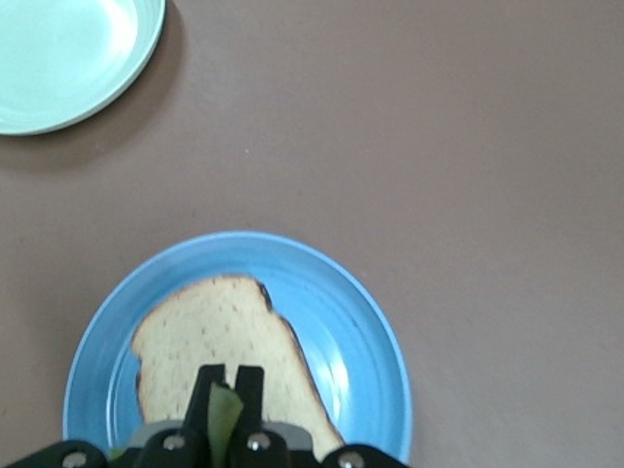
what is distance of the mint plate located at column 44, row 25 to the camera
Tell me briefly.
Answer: About 0.429 m.
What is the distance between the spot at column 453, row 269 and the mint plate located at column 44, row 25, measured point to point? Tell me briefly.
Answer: Estimated: 0.363 m.
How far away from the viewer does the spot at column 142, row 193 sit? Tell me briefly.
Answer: Maybe 0.389 m.
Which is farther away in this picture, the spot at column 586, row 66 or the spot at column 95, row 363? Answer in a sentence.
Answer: The spot at column 586, row 66, it's more distant.
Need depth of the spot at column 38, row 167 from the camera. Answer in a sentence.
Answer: It's about 0.402 m away.
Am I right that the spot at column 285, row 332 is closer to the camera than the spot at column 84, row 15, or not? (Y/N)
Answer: Y
